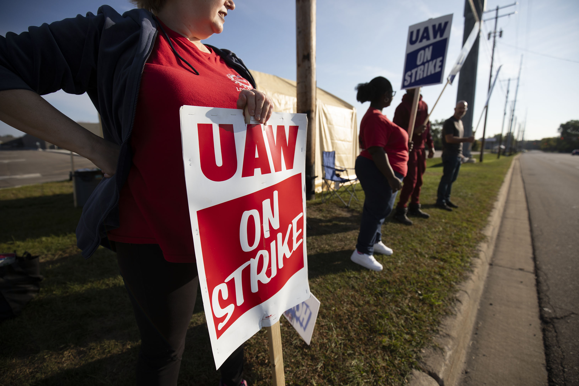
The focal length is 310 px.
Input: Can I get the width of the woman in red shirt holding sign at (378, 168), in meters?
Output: Approximately 0.40 meters.
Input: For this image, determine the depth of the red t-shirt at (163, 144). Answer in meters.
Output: Approximately 0.95 meters.
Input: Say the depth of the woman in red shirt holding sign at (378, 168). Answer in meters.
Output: Approximately 2.37 meters.
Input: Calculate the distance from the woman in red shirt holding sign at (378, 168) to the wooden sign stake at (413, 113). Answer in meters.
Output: Approximately 0.84 meters.
